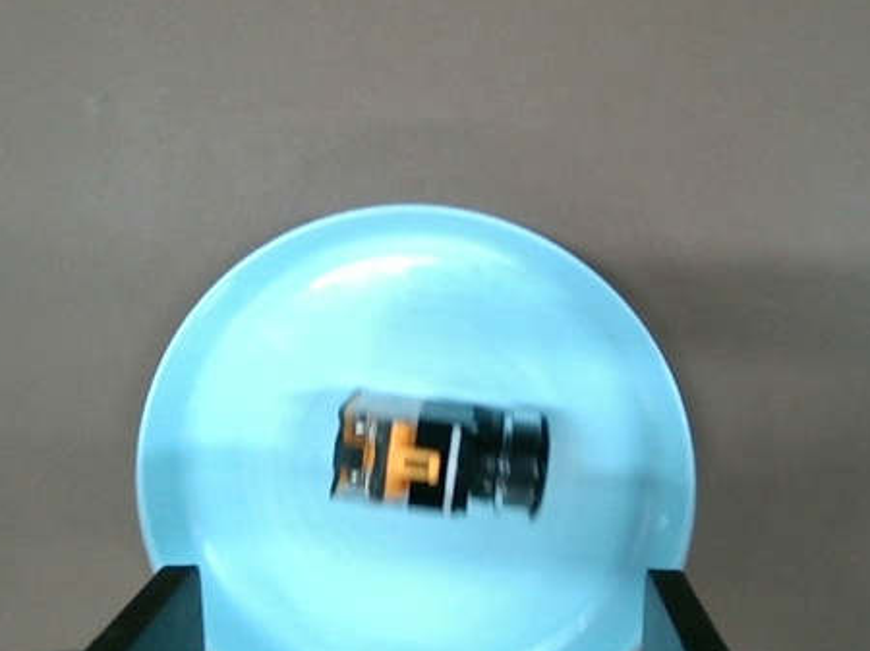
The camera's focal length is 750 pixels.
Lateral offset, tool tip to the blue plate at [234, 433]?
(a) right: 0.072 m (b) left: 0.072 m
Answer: b
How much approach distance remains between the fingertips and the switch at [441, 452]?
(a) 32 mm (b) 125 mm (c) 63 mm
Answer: c
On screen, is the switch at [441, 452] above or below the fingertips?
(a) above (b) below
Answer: a
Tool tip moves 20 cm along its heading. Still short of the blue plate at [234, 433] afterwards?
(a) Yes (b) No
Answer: b
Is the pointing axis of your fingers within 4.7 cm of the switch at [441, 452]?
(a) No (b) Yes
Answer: b
